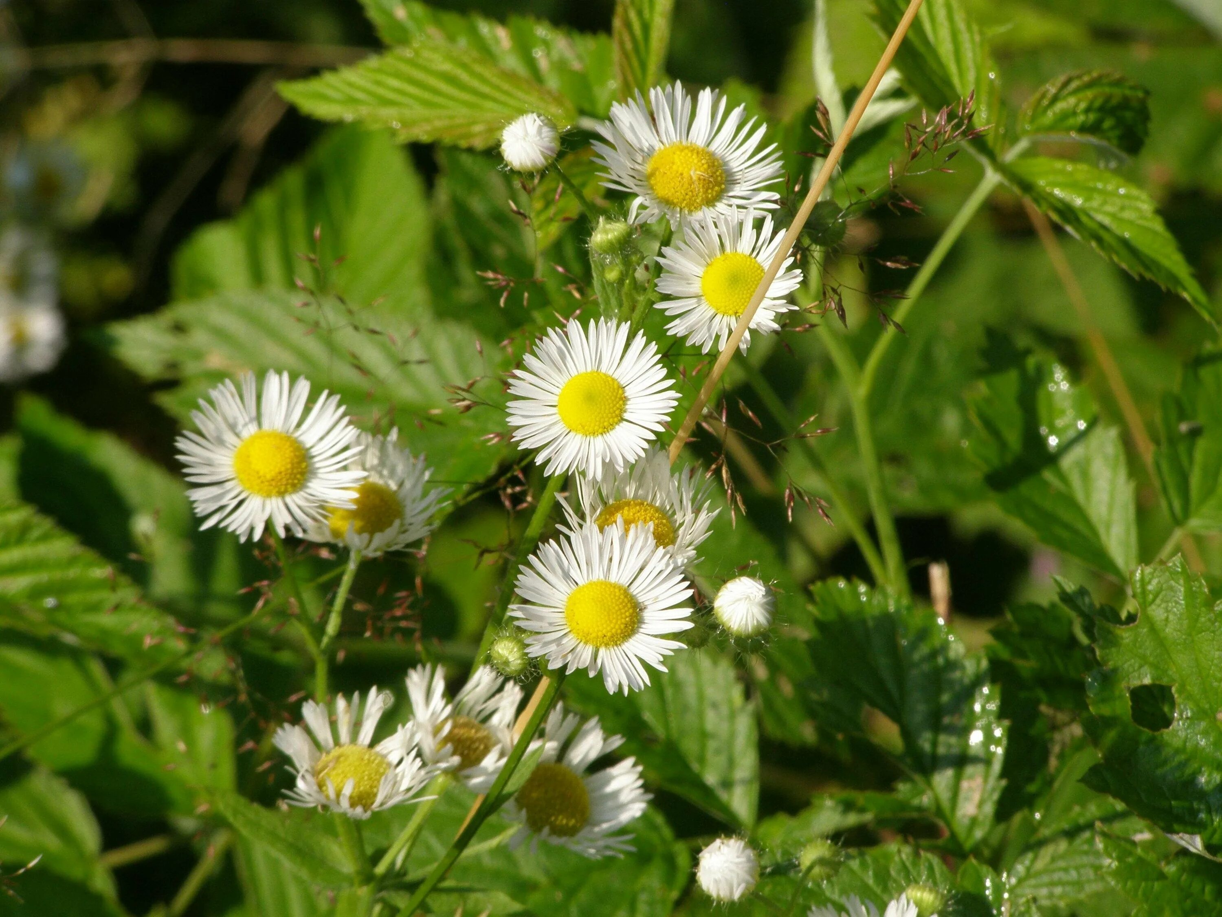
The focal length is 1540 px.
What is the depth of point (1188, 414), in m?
0.198
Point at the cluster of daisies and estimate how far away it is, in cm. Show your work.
Position in the image: (466, 757)
Edges: (279, 731), (649, 797)
Span in the image = √((649 − 279)² + (797 − 731)²) = 376 px
Physical span ≈ 3.8 cm
Distance = focal length × physical span ÷ span in the image = 1540 × 3.8 ÷ 376 = 15.6 cm
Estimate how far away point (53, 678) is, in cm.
21.9
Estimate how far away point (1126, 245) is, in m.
0.178
